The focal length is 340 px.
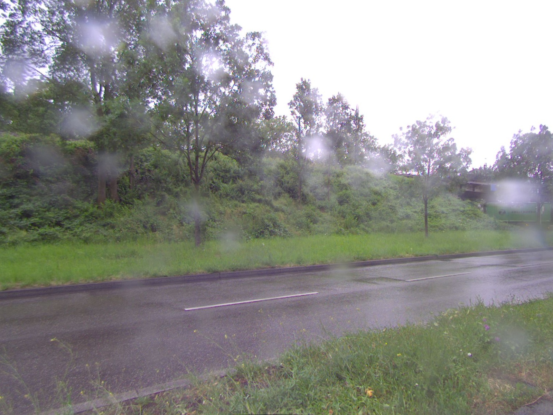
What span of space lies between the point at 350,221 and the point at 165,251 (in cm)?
1348

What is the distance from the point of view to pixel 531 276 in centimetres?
918

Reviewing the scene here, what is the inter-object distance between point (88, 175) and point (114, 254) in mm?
9402

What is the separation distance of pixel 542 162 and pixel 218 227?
26136mm

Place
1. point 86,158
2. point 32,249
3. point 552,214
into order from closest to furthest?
1. point 32,249
2. point 86,158
3. point 552,214

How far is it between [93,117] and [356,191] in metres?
21.5

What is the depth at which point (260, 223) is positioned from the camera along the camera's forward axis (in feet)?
58.3

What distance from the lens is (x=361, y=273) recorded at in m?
13.0

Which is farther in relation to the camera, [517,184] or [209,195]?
[517,184]

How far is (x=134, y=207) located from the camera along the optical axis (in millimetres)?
16860

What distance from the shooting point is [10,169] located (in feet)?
54.2

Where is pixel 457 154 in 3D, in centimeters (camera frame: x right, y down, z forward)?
(1054, -299, 2000)

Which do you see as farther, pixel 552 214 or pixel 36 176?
pixel 552 214

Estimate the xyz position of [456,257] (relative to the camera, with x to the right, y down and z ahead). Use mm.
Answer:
(8444, 2269, 16102)

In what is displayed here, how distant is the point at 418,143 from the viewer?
64.0 feet

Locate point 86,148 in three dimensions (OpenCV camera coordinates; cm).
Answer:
(-1185, -350, 2101)

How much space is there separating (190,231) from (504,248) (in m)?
16.2

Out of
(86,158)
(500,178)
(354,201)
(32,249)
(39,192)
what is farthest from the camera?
(500,178)

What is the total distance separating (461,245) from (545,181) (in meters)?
16.3

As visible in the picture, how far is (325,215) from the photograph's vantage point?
22168 millimetres

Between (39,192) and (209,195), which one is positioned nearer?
(39,192)

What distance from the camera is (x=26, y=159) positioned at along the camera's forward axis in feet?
56.9

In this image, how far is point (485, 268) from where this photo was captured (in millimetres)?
10602
